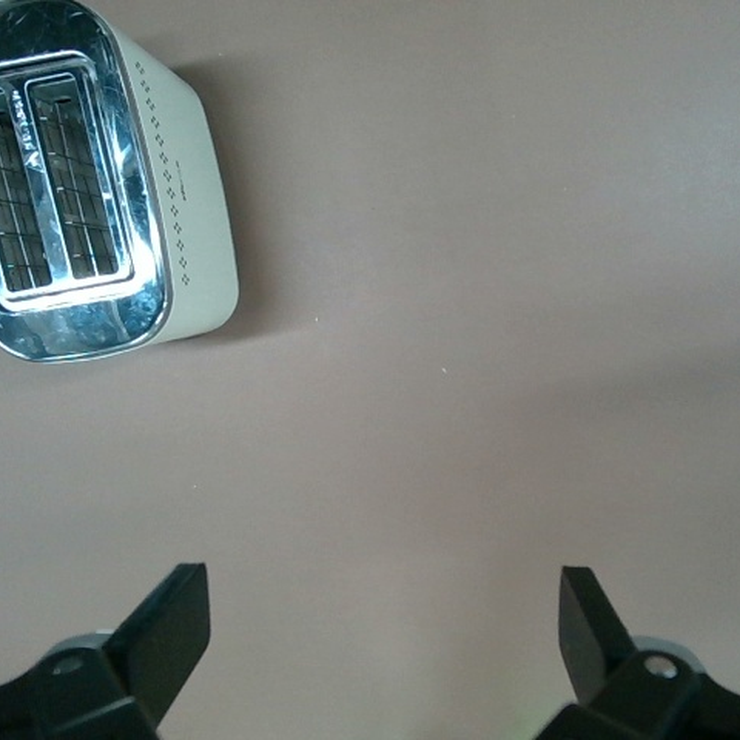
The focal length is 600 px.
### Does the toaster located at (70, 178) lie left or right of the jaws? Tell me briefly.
Left, that's it.

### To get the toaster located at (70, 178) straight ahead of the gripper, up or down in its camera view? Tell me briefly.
Camera frame says up.

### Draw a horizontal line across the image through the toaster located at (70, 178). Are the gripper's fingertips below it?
Yes.

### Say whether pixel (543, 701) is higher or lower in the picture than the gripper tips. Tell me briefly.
In the picture, pixel (543, 701) appears lower than the gripper tips.

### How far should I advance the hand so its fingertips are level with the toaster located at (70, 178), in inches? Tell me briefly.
Around 11.7 inches forward.

